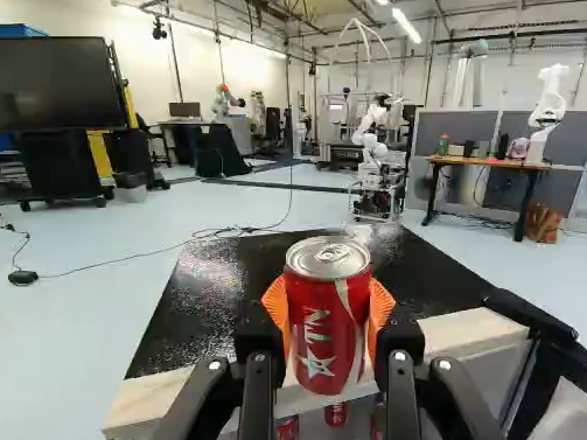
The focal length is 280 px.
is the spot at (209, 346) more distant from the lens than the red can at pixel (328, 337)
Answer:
yes
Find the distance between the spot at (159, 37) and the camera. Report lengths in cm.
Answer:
Looks like 531.3 cm.
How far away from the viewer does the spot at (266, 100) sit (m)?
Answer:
The camera is 8.541 m from the spot at (266, 100).
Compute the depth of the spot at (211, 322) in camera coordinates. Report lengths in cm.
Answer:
Roughly 36.4 cm from the viewpoint.
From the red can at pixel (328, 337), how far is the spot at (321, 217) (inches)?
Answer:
Estimated: 121.8 in.
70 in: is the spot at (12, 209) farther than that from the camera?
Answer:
yes
